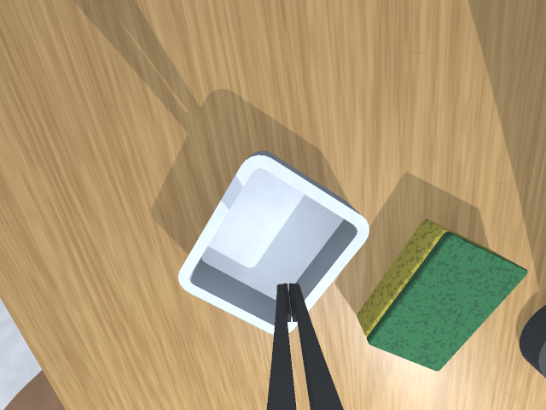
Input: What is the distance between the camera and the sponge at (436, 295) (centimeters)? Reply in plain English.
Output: The sponge at (436, 295) is at a depth of 16.9cm.
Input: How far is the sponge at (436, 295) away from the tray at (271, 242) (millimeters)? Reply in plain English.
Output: The distance from the sponge at (436, 295) to the tray at (271, 242) is 124mm.
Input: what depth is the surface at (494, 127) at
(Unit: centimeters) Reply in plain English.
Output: Seen from the camera, the surface at (494, 127) lies at a depth of 16.5cm.
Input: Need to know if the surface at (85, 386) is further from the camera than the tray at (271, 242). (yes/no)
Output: Yes.
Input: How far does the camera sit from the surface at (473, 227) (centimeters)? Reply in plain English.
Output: The surface at (473, 227) sits 18.7cm from the camera.
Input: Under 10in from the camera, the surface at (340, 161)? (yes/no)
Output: Yes.
